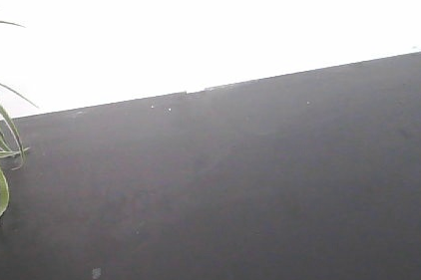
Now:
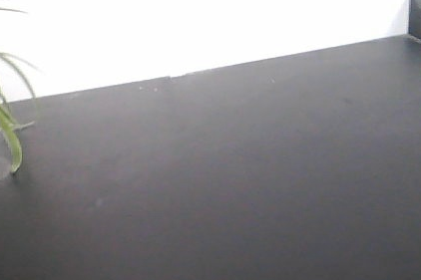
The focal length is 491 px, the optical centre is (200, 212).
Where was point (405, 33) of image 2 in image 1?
out of view
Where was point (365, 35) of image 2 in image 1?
[410, 46]
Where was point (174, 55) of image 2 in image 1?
[190, 68]
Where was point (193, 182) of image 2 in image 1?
[219, 246]
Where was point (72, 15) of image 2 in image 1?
[74, 23]
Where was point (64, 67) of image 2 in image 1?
[65, 82]
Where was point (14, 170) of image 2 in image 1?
out of view
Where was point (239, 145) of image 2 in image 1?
[276, 191]
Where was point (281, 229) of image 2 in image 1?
out of view
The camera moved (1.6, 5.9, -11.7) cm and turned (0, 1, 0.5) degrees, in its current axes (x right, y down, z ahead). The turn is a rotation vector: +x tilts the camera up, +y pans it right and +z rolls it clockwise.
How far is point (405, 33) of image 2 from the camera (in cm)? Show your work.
In image 1: out of view, so can't triangulate
Depth ≈ 95.5 cm
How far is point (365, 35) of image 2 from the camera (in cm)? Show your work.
In image 1: (410, 46)
Lens distortion: small
With the camera's turn undone = (410, 46) rotated by (0, -1, -0.5) degrees = (398, 45)
Shift in x = 398 − 365 = 33 px
Pixels from centre = 398 − 200 = 198 px
Depth = (focal length × move right − pixels from centre × move ahead) ÷ shift = (491 × 1.6 − 198 × (-11.7)) ÷ 33 = (785.6 − (-2316.6)) ÷ 33 = 3102.2 ÷ 33 = 94.0 cm
